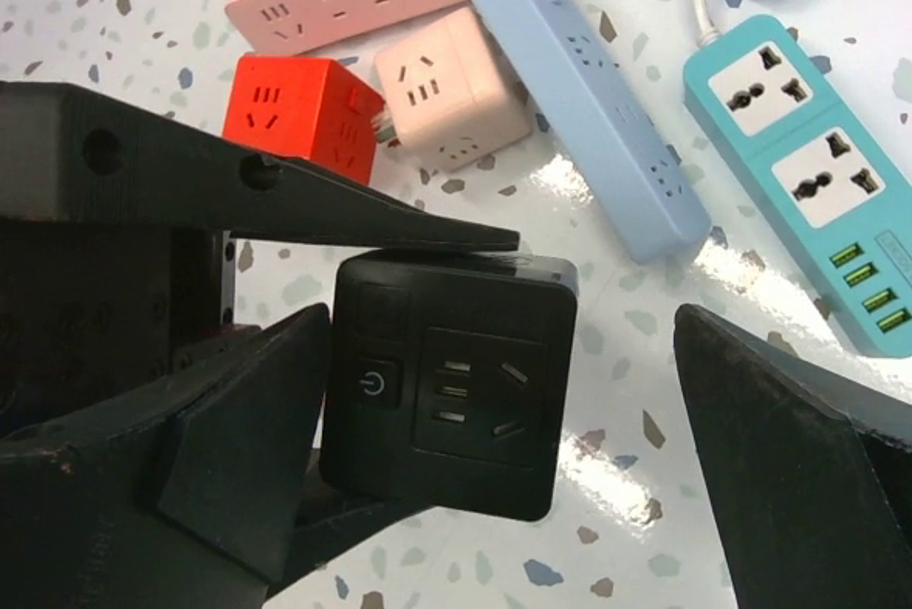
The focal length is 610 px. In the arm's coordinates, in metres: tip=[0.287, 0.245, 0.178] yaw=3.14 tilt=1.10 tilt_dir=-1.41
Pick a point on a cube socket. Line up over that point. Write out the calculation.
Cube socket: pixel (449, 385)
Where the gripper would land: (502, 319)
Error right in the image ≈ -0.008 m
Error up in the image ≈ -0.015 m
Image right, in the arm's axes = (cos(yaw), sin(yaw)) = (cos(3.14), sin(3.14)) = (-1.000, 0.002)
Image up, in the arm's axes = (-sin(yaw), cos(yaw)) = (-0.002, -1.000)
Move = error right * image right + error up * image up = -0.008 * (-1.000, 0.002) + (-0.015) * (-0.002, -1.000) = (0.008, 0.015) m
New position = tip + move = (0.287, 0.245) + (0.008, 0.015) = (0.295, 0.260) m
Distance to move = sqrt(0.008^2 + 0.015^2) = 0.017 m
Lined up already (within 0.02 m)? 0.017 < 0.02, so yes
